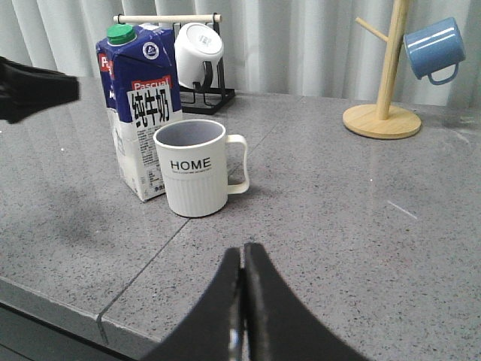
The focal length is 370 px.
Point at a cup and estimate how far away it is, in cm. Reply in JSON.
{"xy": [183, 176], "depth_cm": 41.4}
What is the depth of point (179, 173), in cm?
41.2
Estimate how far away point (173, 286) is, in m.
0.355
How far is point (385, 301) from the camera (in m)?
0.329
